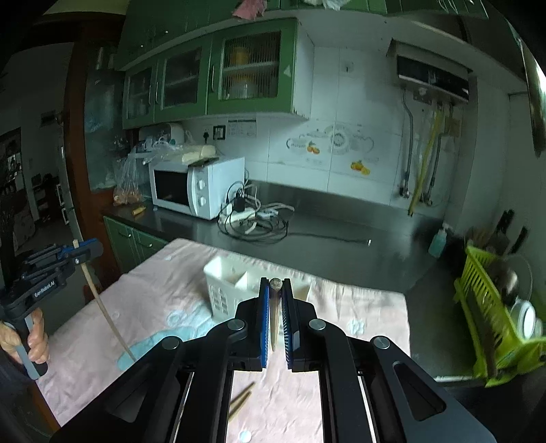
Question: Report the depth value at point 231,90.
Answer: 76 cm

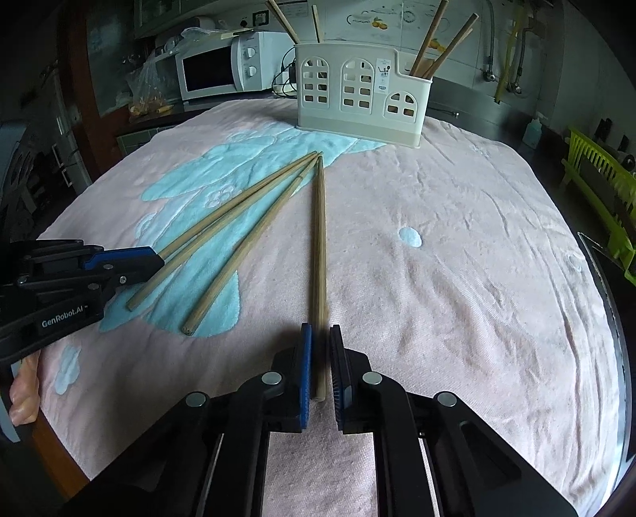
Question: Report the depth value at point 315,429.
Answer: 10 cm

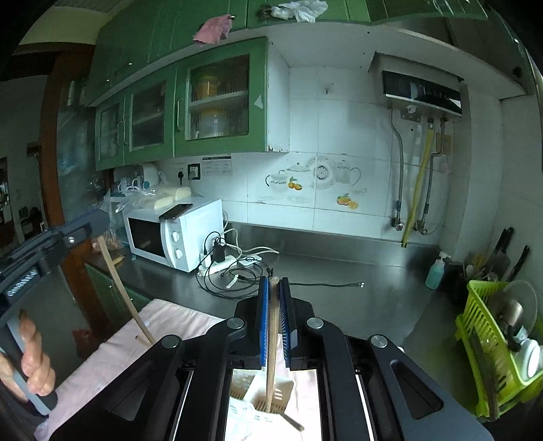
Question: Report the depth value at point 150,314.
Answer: 55 cm

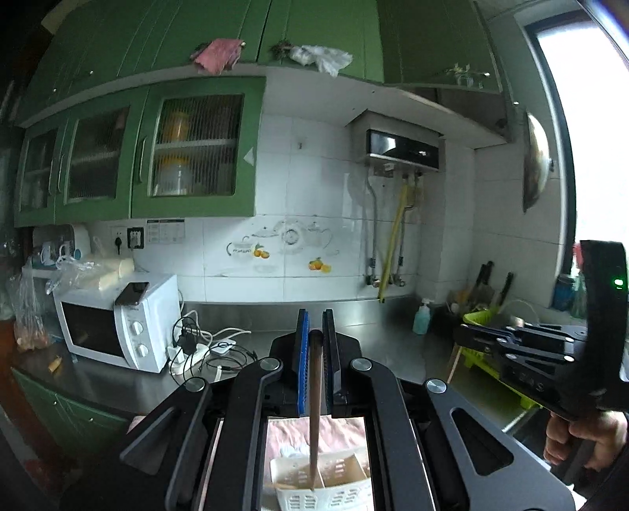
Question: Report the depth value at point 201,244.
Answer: 88 cm

